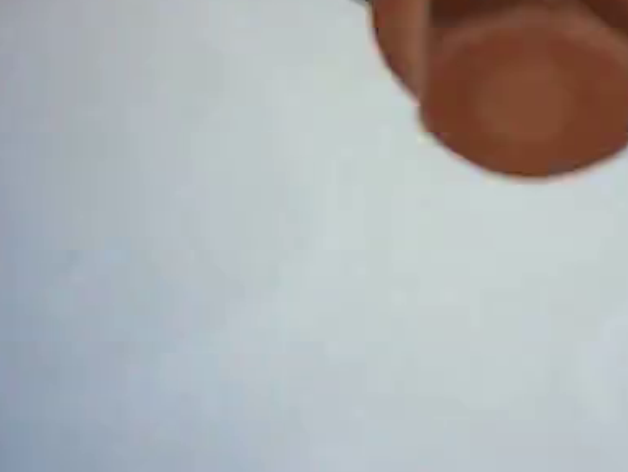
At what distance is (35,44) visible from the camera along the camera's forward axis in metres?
0.199

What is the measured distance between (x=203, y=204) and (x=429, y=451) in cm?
11.6

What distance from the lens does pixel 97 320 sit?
23.9cm

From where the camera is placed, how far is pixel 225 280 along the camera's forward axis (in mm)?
231

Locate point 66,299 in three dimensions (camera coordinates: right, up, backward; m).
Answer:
(-0.077, -0.020, -0.236)

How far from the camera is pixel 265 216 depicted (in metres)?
0.221

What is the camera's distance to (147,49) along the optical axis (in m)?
0.199

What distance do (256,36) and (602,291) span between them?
0.130 meters

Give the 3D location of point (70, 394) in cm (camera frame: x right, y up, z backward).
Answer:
(-8.0, -5.2, -25.2)

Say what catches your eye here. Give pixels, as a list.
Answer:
- copper bolt (535,38)

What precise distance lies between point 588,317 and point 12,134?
0.594 feet

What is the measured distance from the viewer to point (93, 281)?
232mm

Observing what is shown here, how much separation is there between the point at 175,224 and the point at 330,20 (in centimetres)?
7.6

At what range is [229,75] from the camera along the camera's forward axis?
0.202 meters

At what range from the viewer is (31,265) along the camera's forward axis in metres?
0.230
